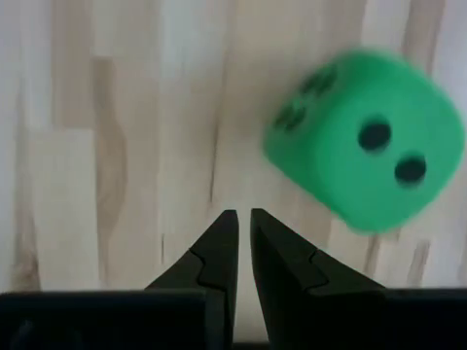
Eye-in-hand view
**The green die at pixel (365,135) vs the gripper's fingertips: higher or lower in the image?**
higher

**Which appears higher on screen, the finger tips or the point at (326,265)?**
the finger tips

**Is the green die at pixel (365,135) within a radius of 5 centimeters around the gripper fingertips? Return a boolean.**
false

